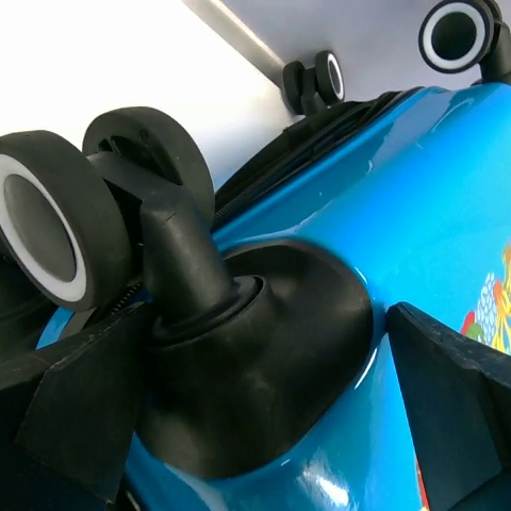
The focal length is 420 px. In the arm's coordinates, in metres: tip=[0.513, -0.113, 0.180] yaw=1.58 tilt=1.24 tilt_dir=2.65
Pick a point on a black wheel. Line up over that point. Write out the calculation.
Black wheel: pixel (139, 133)
Going straight down, the gripper lands at: (272, 306)
Error right in the picture: about -0.045 m
Error up in the picture: about 0.054 m
Picture right, in the arm's axes = (cos(yaw), sin(yaw)) = (cos(1.58), sin(1.58)) = (-0.009, 1.000)
Picture up, in the arm's axes = (-sin(yaw), cos(yaw)) = (-1.000, -0.009)
Move = error right * picture right + error up * picture up = -0.045 * (-0.009, 1.000) + 0.054 * (-1.000, -0.009) = (-0.054, -0.045) m
New position = tip + move = (0.513, -0.113) + (-0.054, -0.045) = (0.459, -0.158) m
Distance to move = sqrt((-0.054)^2 + (-0.045)^2) = 0.070 m
Lined up already (within 0.02 m)? 0.070 >= 0.02, so no
